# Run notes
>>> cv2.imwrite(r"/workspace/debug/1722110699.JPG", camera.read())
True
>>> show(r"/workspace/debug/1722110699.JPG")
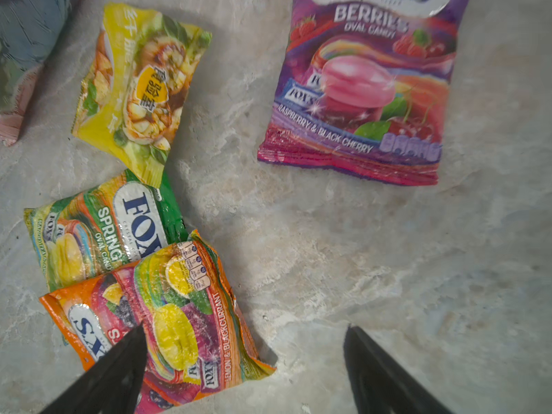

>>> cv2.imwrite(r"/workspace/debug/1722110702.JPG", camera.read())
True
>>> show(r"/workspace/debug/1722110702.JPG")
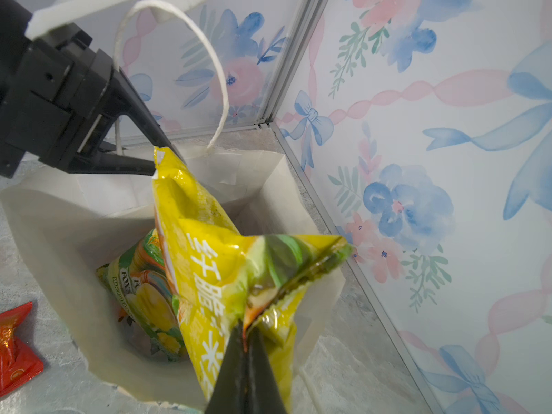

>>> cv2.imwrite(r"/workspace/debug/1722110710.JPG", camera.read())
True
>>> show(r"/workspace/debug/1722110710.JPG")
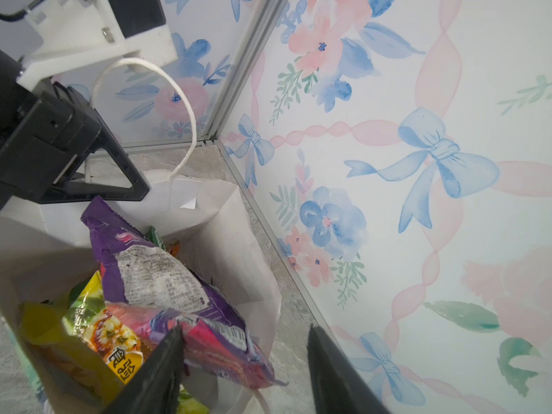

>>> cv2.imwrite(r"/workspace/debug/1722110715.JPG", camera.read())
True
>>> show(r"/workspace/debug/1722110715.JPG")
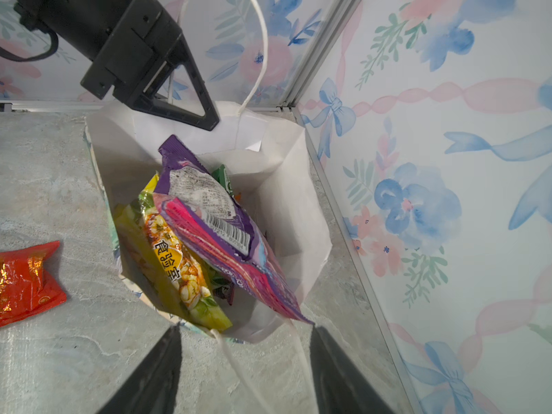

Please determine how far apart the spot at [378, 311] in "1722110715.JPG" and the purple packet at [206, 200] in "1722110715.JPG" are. approx. 50.4cm
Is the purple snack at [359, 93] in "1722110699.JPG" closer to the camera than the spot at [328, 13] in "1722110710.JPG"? yes
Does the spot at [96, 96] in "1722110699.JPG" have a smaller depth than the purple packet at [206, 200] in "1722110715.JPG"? no
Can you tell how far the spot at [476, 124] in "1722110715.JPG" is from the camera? approx. 38.2cm
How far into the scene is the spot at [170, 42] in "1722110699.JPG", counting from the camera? approx. 17.2cm
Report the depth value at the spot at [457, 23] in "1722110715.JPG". approx. 38.2cm
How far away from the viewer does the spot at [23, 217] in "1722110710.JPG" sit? approx. 13.4cm
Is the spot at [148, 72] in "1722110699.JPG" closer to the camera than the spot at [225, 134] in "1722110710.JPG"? yes
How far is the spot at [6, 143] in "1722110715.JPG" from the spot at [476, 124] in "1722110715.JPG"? approx. 74.9cm
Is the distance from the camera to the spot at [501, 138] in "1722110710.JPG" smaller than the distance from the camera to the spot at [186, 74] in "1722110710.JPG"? yes
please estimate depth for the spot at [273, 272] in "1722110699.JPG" approx. 20.5cm
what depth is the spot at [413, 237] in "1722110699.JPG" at approx. 19.8cm
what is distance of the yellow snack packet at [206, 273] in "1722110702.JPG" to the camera approx. 8.7cm
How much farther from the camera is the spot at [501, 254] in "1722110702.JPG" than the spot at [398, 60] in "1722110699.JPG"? 19.2cm
